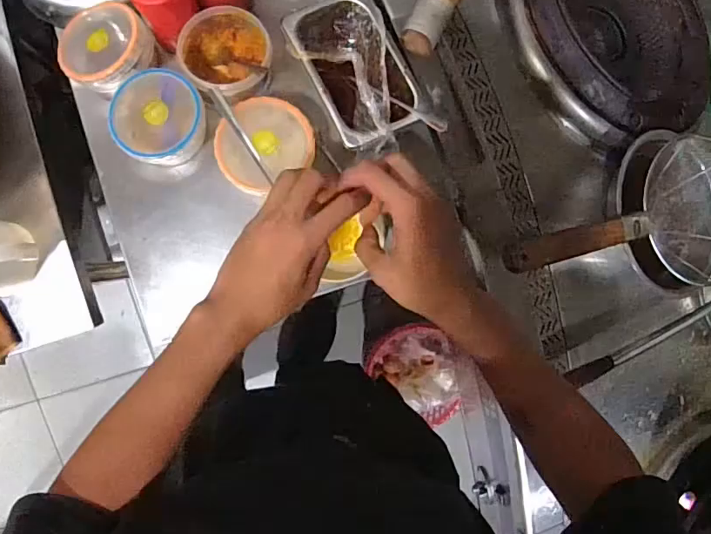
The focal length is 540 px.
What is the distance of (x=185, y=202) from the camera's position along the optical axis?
594 mm

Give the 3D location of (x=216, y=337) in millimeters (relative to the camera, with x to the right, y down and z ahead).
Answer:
(-113, 57, 423)

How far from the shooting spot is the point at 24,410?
1.282 meters

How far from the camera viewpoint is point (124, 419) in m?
0.381

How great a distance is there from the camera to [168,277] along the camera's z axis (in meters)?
0.595

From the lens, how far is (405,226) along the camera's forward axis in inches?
17.20

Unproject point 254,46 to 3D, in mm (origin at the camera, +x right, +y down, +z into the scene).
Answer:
(-104, -255, 572)

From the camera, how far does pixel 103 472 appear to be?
0.358m

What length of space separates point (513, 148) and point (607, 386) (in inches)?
15.43

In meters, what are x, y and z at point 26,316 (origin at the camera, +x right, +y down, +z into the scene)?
(-0.399, 0.057, 0.565)

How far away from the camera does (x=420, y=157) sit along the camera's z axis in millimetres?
642

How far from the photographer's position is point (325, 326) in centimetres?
138.9

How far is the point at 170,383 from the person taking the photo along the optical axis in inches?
15.75
